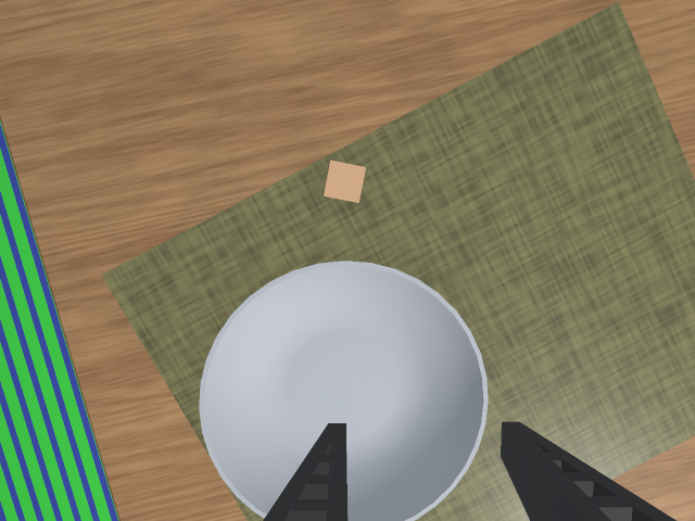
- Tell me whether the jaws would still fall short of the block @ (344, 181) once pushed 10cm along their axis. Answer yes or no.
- yes
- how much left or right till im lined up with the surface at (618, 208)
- 17.3cm to the right, roughly.
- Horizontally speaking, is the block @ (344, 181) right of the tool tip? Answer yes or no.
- no
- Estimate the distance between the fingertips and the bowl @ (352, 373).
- Distance is 26.6cm.
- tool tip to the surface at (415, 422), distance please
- About 27.6cm straight-line.
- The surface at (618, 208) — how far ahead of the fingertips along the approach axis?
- I'd say 27.2cm.
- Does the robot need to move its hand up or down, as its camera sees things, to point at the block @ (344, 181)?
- The answer is up.
